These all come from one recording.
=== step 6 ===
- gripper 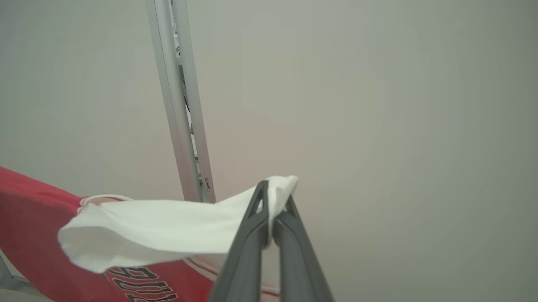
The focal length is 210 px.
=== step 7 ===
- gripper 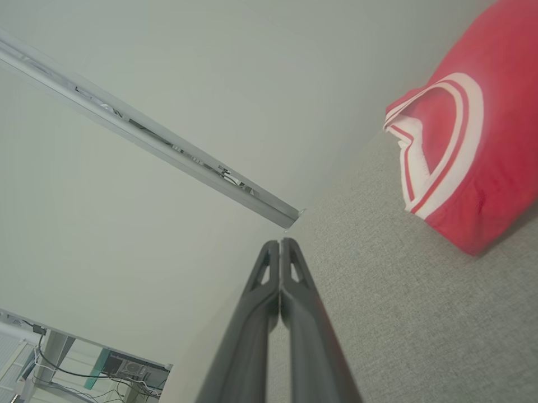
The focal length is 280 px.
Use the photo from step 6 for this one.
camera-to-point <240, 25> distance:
347 mm.
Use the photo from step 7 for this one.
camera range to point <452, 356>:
150 mm.
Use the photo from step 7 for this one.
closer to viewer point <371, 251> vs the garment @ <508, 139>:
The garment @ <508, 139>.
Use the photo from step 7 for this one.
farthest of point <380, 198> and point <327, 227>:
Point <327, 227>.
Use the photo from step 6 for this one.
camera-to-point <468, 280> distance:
353 mm.
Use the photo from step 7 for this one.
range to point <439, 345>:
159 mm.
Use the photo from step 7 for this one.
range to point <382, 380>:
178 mm.
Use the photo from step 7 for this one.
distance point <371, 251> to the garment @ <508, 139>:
131 mm.
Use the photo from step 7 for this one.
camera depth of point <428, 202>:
180 mm.
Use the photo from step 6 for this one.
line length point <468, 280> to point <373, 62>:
421 mm.
